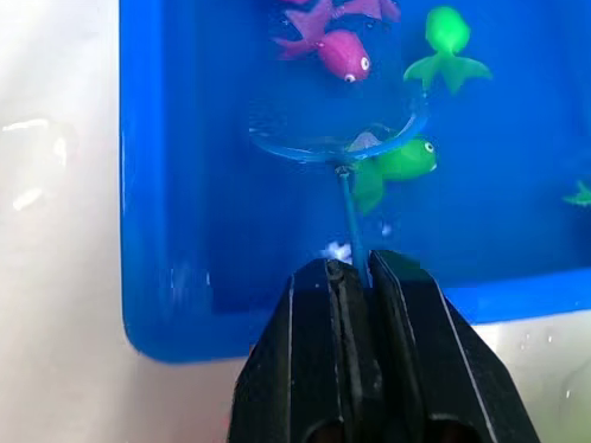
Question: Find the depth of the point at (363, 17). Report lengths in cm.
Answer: Approx. 18.4 centimetres

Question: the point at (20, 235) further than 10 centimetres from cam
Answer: Yep

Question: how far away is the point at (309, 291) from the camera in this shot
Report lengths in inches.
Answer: Approx. 2.9 inches

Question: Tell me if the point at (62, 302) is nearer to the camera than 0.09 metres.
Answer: Nope

